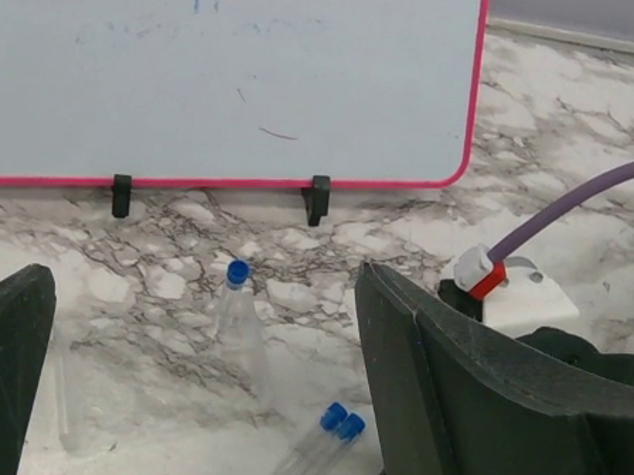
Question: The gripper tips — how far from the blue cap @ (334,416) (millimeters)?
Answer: 292

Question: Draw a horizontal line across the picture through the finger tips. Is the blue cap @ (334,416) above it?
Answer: no

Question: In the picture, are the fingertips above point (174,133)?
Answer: no

